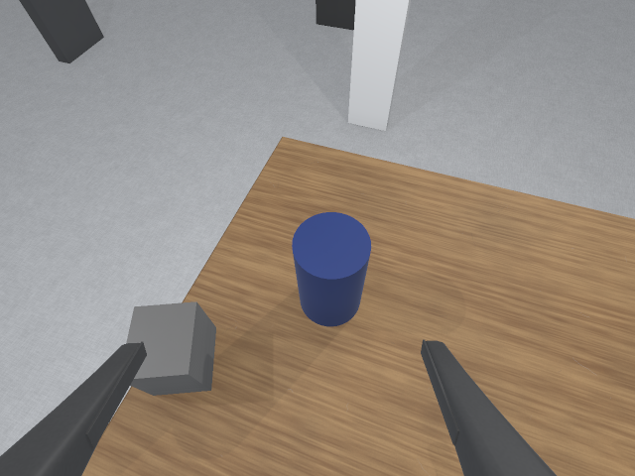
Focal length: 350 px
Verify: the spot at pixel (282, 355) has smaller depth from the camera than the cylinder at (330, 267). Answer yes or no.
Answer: No
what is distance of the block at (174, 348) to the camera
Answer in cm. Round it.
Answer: Depth: 20 cm.
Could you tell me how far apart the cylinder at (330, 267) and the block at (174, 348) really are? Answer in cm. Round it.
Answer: approx 10 cm
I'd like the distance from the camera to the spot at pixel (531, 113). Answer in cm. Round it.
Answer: Somewhere near 156 cm.
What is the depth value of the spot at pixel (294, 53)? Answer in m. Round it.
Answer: The spot at pixel (294, 53) sits about 1.86 m away.
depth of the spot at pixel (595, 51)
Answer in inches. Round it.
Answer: I'd estimate 72 in.
